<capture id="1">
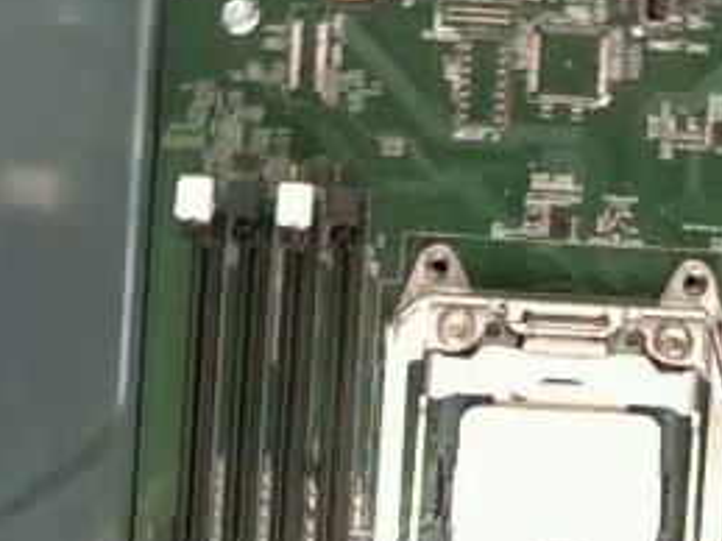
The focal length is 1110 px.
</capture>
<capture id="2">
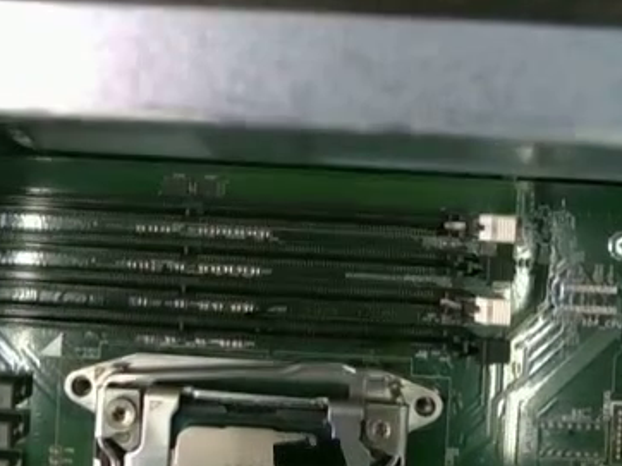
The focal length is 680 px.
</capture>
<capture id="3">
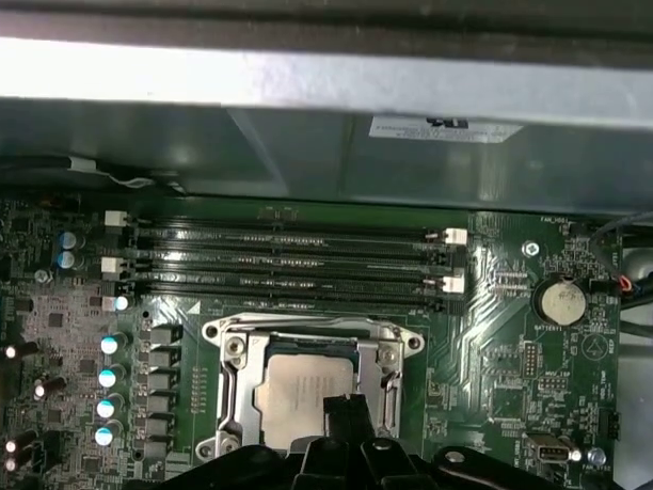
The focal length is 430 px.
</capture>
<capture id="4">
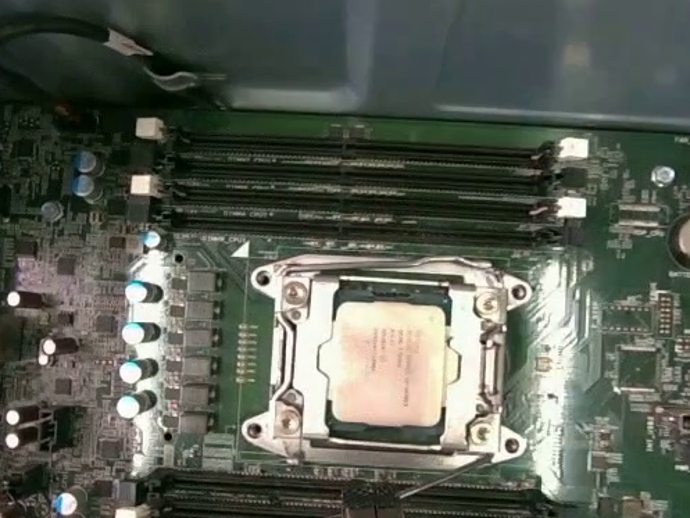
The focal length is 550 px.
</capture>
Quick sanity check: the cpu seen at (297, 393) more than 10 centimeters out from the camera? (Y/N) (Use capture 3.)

Y

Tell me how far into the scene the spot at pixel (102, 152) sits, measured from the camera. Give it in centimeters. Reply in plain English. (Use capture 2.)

About 18.3 centimeters.

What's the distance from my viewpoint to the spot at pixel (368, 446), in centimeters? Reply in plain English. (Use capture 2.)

Depth: 18.3 centimeters.

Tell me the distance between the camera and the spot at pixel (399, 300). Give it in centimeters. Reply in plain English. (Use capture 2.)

Somewhere near 18.7 centimeters.

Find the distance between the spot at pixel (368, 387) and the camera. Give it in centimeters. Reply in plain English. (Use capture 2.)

The camera is 18.6 centimeters from the spot at pixel (368, 387).

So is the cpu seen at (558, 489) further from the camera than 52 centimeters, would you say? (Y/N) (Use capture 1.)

N

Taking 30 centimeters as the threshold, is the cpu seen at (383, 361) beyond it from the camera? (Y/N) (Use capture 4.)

N

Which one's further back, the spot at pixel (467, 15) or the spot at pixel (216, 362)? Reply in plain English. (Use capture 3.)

The spot at pixel (216, 362) sits farther back.

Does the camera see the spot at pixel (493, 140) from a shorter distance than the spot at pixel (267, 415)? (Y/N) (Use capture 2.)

Y

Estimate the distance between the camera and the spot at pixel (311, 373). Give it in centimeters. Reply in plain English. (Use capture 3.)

I'd say 18.8 centimeters.

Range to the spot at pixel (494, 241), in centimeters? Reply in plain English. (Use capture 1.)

It's roughly 24.0 centimeters from the lens.

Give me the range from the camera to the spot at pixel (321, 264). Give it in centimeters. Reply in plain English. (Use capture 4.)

20.0 centimeters or so.

